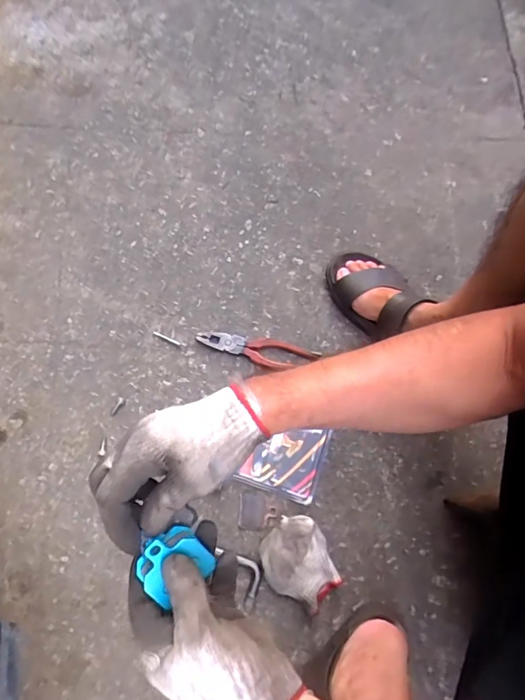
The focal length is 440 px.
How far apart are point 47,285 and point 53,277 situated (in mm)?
19

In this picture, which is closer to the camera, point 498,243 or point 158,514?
point 158,514

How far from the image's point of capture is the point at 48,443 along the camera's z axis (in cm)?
66.4

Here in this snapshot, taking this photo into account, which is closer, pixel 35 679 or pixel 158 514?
pixel 158 514

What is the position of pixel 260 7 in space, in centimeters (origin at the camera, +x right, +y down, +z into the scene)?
(-0.4, -73.1, 94.4)

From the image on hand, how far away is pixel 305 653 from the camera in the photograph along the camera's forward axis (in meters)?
0.591

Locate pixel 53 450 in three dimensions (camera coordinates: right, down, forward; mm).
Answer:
(-313, 151, 662)

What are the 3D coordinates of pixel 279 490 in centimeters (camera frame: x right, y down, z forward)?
(2.5, 20.5, 64.2)

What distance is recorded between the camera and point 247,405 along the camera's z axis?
334mm

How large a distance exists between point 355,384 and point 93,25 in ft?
3.244

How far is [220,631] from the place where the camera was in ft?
0.956

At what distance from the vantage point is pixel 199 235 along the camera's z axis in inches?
30.58

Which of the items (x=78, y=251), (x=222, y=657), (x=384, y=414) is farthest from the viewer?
(x=78, y=251)

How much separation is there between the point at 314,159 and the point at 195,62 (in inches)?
13.09

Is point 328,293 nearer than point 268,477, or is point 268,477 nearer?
point 268,477

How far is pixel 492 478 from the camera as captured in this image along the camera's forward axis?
2.168 ft

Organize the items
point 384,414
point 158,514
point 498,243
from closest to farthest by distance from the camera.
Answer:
point 158,514
point 384,414
point 498,243

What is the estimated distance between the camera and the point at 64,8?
926mm

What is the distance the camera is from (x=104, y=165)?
818mm

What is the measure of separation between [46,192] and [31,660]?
2.408ft

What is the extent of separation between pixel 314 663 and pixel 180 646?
38.9cm

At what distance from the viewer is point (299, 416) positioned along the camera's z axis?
1.131ft

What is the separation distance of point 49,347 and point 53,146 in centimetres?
39.8
